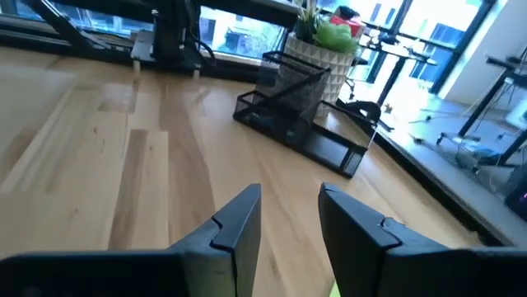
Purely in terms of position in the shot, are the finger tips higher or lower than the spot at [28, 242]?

In the shot, the finger tips appear higher than the spot at [28, 242].

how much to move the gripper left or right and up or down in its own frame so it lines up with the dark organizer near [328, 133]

The gripper should go 8.8 centimetres to the right and 7.8 centimetres down.

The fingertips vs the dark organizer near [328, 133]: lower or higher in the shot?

In the shot, the fingertips appear lower than the dark organizer near [328, 133].

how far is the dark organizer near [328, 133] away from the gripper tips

It's 35.8 centimetres.

